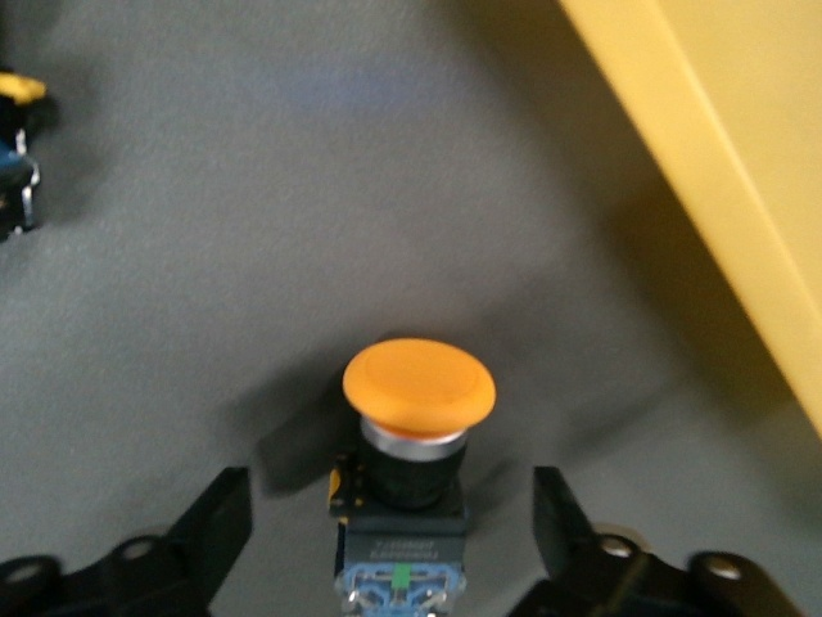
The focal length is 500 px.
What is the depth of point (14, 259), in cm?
12.2
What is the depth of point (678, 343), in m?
0.152
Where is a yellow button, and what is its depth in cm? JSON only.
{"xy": [420, 388], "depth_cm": 11.2}
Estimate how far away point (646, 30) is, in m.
0.096
